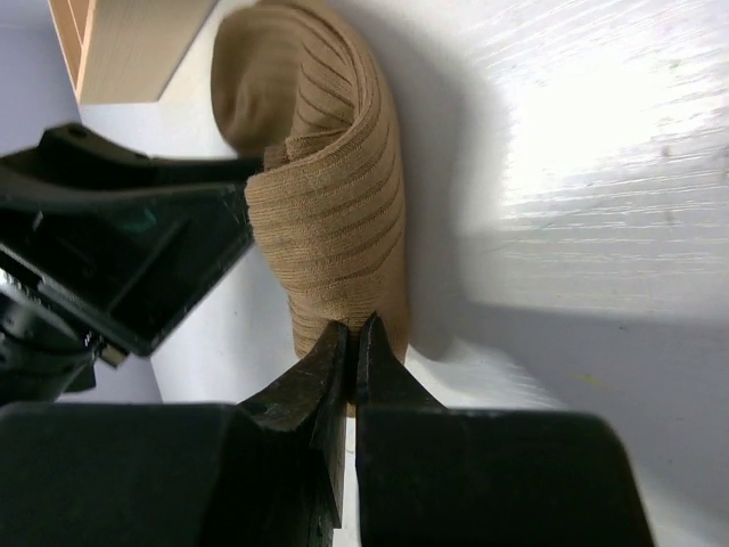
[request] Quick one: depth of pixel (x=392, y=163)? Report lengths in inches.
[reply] ~5.0 inches
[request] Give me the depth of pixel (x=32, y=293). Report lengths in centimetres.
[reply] ~17.5 centimetres
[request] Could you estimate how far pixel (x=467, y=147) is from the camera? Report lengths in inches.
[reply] ~5.0 inches
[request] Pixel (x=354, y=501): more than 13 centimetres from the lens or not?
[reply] no
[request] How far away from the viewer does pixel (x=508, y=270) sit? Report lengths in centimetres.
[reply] ~12.6 centimetres
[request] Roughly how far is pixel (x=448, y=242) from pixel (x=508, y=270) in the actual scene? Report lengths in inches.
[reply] ~0.9 inches
